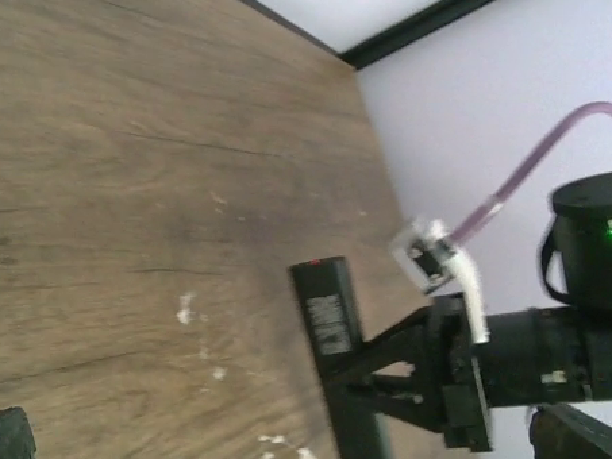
<question>Give the depth of the spot at pixel (x=534, y=205) relative to the camera. I need it in millimetres. A rough figure will do.</question>
<answer>737 millimeters</answer>
<question>What's the range from the camera to the spot at pixel (x=472, y=343) (millimetres)? A rough figure will do.</question>
<answer>301 millimeters</answer>
<question>I'd like the distance from the camera to the spot at pixel (x=16, y=446). I need it in millimetres. A rough figure will do.</question>
<answer>85 millimeters</answer>
<question>What's the straight distance from the spot at pixel (x=219, y=56) over to the spot at pixel (x=110, y=435) (millimetres)? A rough figure will do.</question>
<answer>329 millimeters</answer>
<question>At what distance from the camera does the spot at pixel (x=110, y=435) appear (millimetres)? A rough figure will do.</question>
<answer>244 millimeters</answer>
<question>Between the spot at pixel (x=328, y=413) and the spot at pixel (x=219, y=56), which is at greater depth?</question>
<answer>The spot at pixel (x=219, y=56)</answer>
